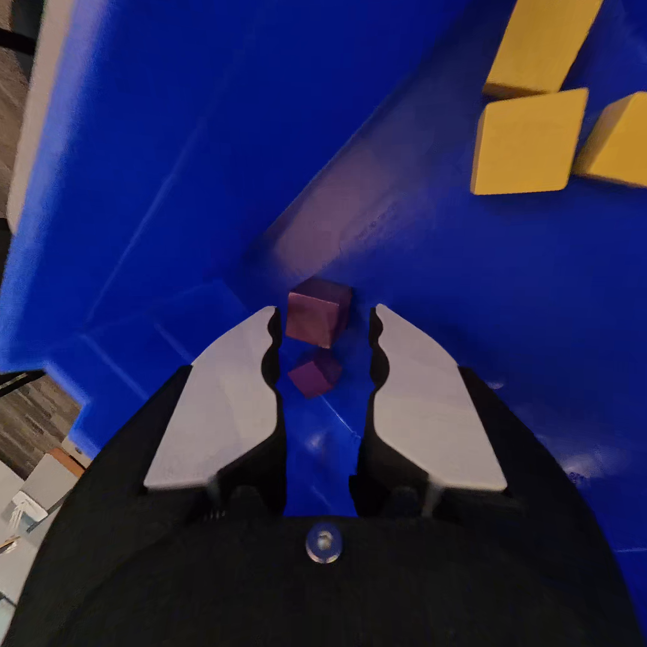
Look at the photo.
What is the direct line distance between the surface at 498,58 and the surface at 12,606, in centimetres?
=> around 502.4 centimetres
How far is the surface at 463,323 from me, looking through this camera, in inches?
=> around 5.6 inches
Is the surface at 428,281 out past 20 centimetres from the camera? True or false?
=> false
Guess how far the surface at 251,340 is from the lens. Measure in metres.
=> around 0.102 metres
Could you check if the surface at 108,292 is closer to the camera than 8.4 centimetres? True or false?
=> false
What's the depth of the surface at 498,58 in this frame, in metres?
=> around 0.090 metres
